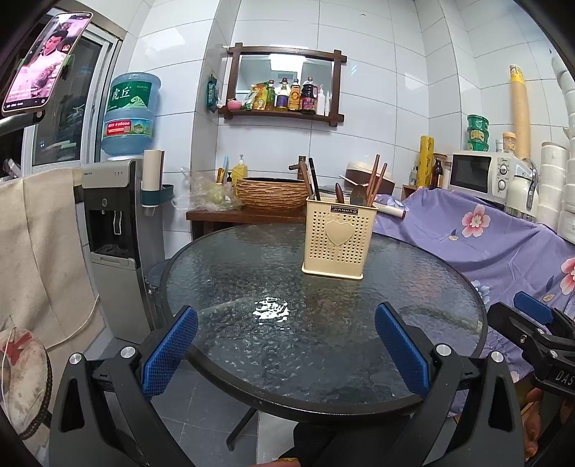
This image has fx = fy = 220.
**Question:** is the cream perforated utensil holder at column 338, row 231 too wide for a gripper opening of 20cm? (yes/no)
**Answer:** No.

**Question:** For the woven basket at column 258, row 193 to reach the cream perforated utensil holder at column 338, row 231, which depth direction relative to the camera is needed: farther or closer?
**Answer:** closer

